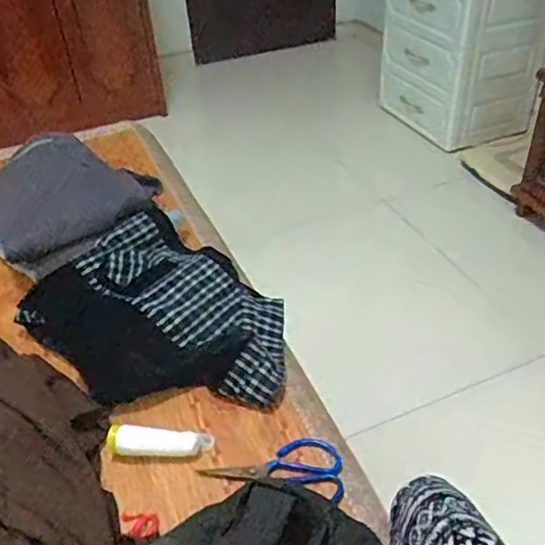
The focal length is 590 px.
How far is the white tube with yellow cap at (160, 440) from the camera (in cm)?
80.7
